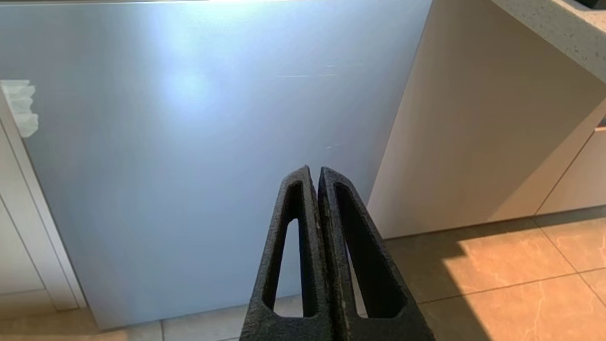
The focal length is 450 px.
distance from camera to point x=40, y=301 (inches): 38.4
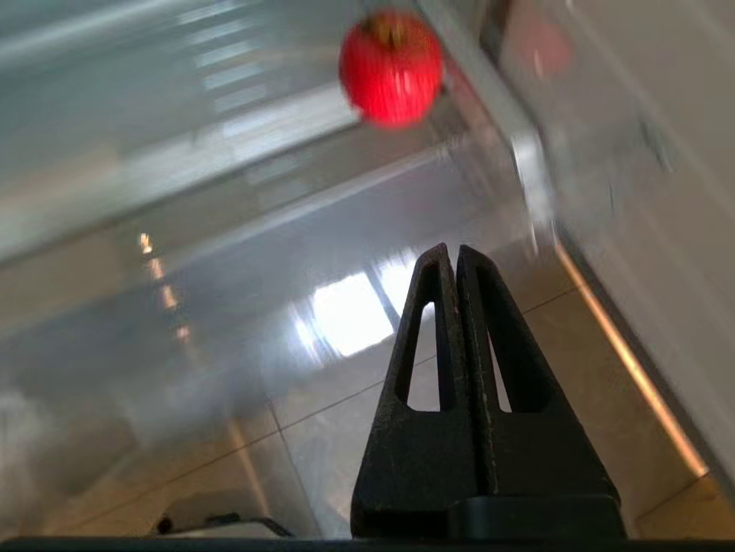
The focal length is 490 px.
distance from camera to point x=68, y=108 (inches): 15.5
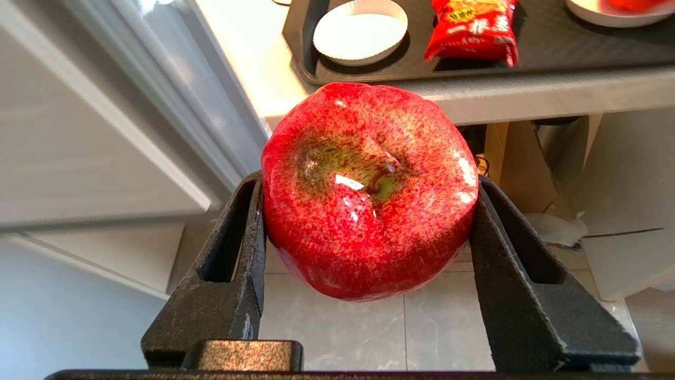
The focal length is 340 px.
distance from camera to the black tray at x=527, y=53 (inches): 12.7
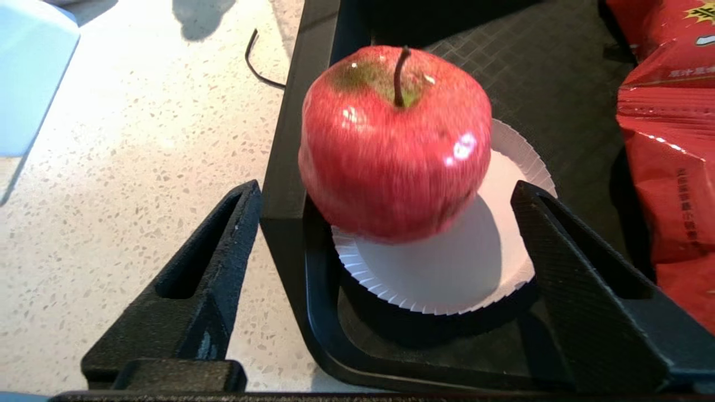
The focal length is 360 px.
distance from camera to the white paper plate at x=447, y=274 (inches): 6.3
